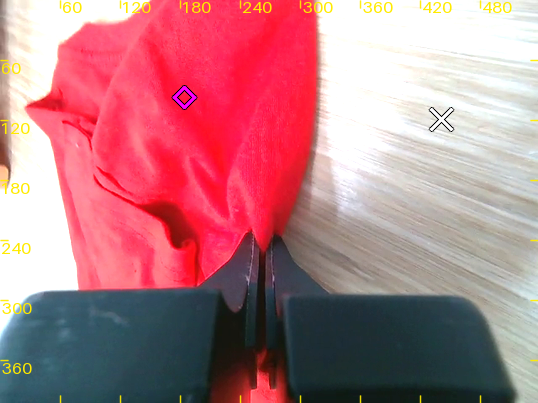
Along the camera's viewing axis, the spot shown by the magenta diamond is 149 mm out.
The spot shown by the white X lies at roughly 101 mm from the camera.
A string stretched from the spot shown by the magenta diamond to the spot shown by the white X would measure 106 mm.
